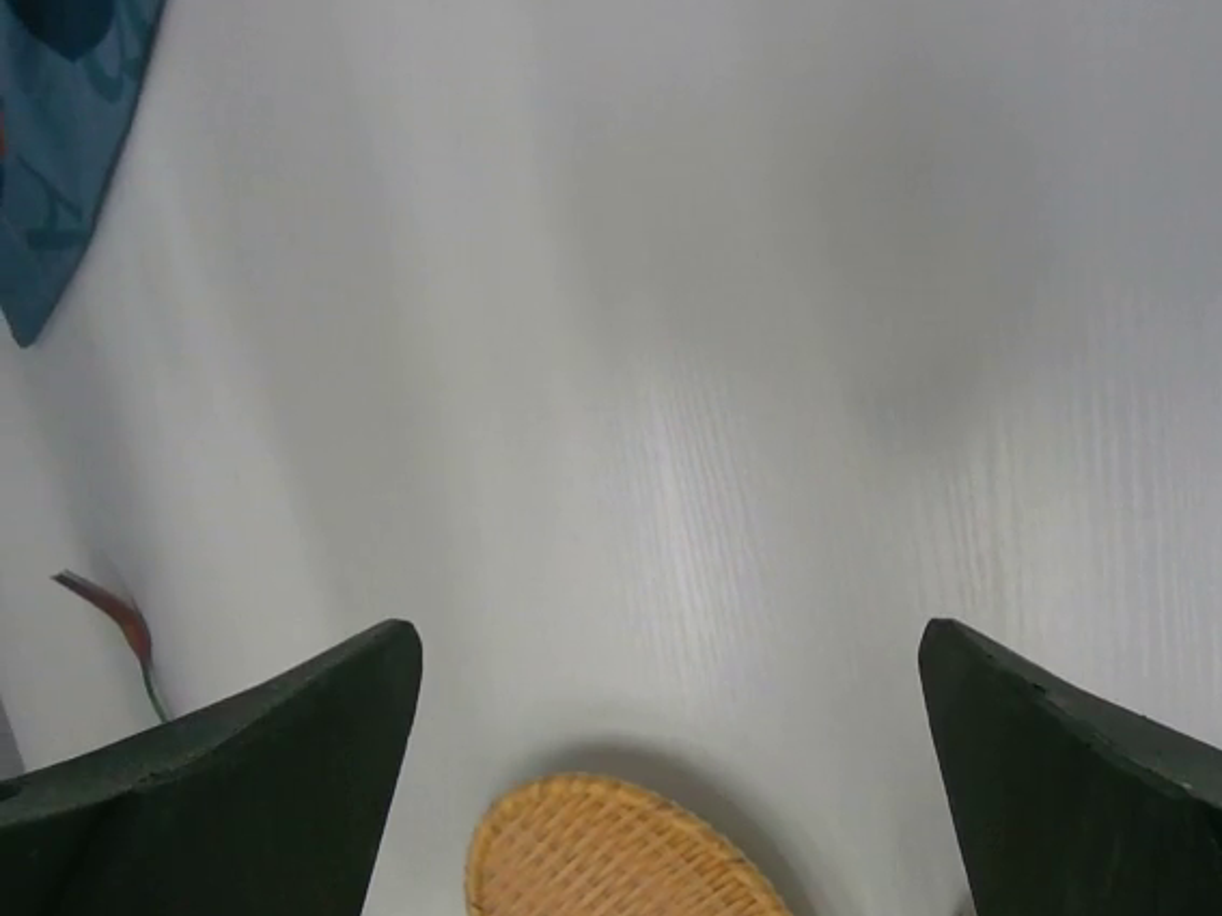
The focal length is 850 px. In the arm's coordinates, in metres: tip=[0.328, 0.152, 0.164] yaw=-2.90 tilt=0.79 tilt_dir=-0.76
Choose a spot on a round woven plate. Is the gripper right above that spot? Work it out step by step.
Round woven plate: at (619, 912)
Going straight down, the gripper lands at: (886, 490)
Offset right in the picture ≈ -0.107 m
Offset up in the picture ≈ -0.203 m
Picture right, in the arm's axes = (cos(yaw), sin(yaw)) = (cos(-2.90), sin(-2.90)) = (-0.971, -0.239)
Picture up, in the arm's axes = (-sin(yaw), cos(yaw)) = (0.239, -0.971)
Move = offset right × picture right + offset up × picture up = -0.107 × (-0.971, -0.239) + (-0.203) × (0.239, -0.971) = (0.055, 0.223) m
New position = tip + move = (0.328, 0.152) + (0.055, 0.223) = (0.383, 0.375) m
Length of the move = √(0.055² + 0.223²) = 0.230 m
Lined up (within 0.02 m)? 0.230 ≥ 0.02, so no
